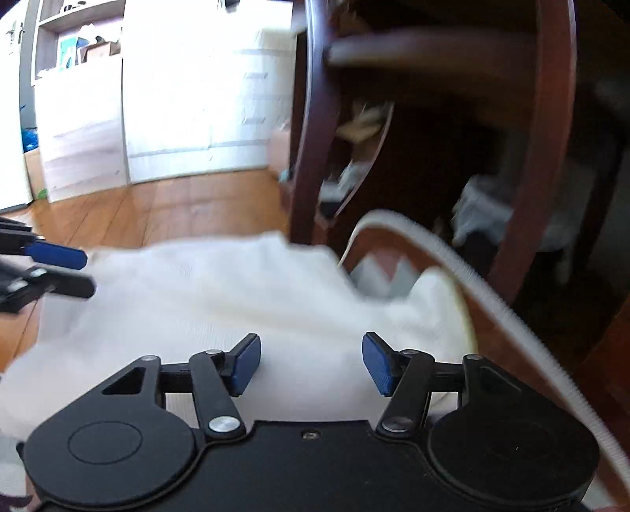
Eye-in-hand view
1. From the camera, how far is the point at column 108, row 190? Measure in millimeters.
around 1034 mm
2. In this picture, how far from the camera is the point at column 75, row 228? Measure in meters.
around 0.736 m
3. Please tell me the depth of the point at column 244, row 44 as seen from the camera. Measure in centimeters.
around 91.4 cm
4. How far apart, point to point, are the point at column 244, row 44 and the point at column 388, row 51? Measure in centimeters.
around 105.1 cm
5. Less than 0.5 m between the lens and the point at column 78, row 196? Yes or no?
no
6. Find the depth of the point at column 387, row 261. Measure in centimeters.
around 27.3 cm
